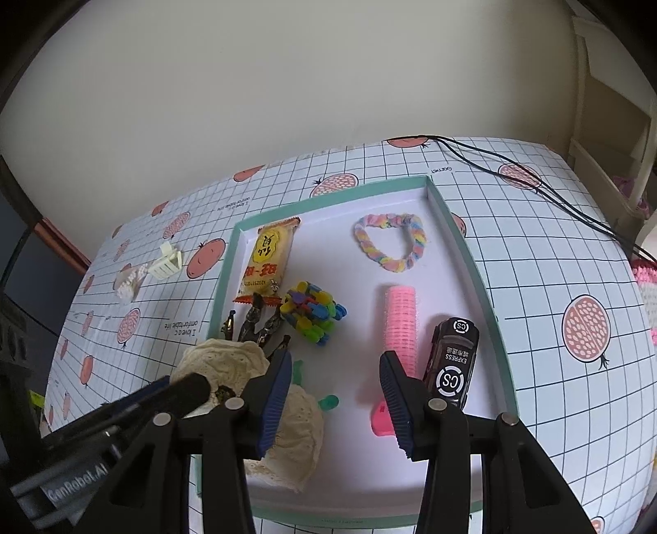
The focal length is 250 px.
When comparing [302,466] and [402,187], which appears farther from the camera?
[402,187]

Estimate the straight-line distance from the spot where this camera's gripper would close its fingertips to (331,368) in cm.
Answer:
6.6

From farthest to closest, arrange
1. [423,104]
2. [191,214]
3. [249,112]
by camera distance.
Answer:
[191,214]
[249,112]
[423,104]

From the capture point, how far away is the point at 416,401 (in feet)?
0.27

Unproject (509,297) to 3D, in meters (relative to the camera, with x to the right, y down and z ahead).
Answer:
(0.150, 0.007, 0.177)

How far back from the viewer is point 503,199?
0.23 metres

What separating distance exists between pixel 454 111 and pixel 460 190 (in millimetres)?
205

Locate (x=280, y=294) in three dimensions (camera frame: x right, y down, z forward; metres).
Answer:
(-0.051, 0.004, 0.240)

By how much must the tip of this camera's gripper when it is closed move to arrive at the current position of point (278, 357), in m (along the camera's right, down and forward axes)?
(-0.026, -0.005, -0.018)

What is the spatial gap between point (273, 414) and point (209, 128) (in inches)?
20.90

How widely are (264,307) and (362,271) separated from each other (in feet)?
0.32

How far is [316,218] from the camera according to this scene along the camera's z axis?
0.917 ft

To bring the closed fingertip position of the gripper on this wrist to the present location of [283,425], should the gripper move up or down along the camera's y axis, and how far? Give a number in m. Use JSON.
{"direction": "down", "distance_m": 0.045}

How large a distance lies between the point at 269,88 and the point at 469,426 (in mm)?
499

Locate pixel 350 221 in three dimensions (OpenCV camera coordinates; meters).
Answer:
(0.020, -0.074, 0.266)

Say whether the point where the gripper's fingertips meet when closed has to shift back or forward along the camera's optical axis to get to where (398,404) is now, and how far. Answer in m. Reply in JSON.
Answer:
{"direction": "back", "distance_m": 0.042}

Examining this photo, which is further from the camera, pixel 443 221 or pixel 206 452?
pixel 443 221

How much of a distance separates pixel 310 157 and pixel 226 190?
16.6cm

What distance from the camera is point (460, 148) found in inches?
11.69

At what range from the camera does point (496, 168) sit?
0.26 m

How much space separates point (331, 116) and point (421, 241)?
0.32 metres

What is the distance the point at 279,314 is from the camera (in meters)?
0.22

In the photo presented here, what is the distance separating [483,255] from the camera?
0.20m

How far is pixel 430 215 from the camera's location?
242mm

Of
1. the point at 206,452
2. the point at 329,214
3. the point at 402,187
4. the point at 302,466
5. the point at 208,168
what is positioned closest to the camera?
the point at 206,452

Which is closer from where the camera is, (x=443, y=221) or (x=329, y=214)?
(x=443, y=221)

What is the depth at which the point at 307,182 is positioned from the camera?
34.2cm
